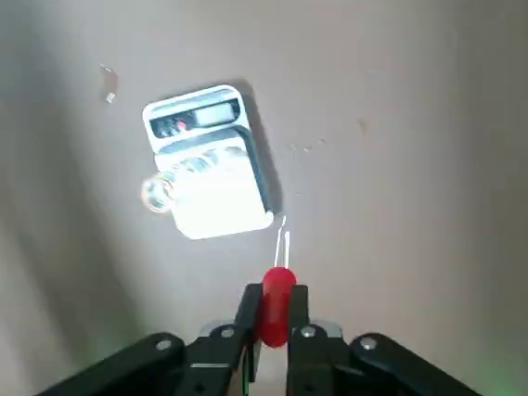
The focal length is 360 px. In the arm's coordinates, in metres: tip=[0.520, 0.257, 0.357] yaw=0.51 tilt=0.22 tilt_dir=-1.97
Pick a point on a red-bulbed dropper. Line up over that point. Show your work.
Red-bulbed dropper: pixel (277, 306)
Spot straight below the gripper: (278, 301)
Error right in the picture ≈ 0.003 m
Error up in the picture ≈ 0.007 m
Picture right, in the arm's axes = (cos(yaw), sin(yaw)) = (cos(0.51), sin(0.51)) = (0.873, 0.488)
Picture up, in the arm's axes = (-sin(yaw), cos(yaw)) = (-0.488, 0.873)
Move = error right · picture right + error up · picture up = 0.003 · (0.873, 0.488) + 0.007 · (-0.488, 0.873) = (-0.001, 0.008) m
Target = tip + move = (0.520, 0.257) + (-0.001, 0.008) = (0.519, 0.265) m
Length of the move = √((-0.001)² + 0.008²) = 0.008 m
Lined up before the move (within 0.02 m)? 0.008 < 0.02, so yes
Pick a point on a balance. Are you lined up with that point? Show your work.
Balance: pixel (217, 202)
Spot straight below the gripper: (278, 301)
Error right in the picture ≈ -0.167 m
Error up in the picture ≈ -0.071 m, ignoring height (the point only appears above the landing spot because of the viewpoint)
Picture right, in the arm's axes = (cos(yaw), sin(yaw)) = (cos(0.51), sin(0.51)) = (0.873, 0.488)
Picture up, in the arm's axes = (-sin(yaw), cos(yaw)) = (-0.488, 0.873)
Move = error right · picture right + error up · picture up = -0.167 · (0.873, 0.488) + (-0.071) · (-0.488, 0.873) = (-0.111, -0.143) m
Target = tip + move = (0.520, 0.257) + (-0.111, -0.143) = (0.409, 0.114) m
Length of the move = √((-0.111)² + (-0.143)²) = 0.181 m
Lined up (within 0.02 m)? 0.181 ≥ 0.02, so no
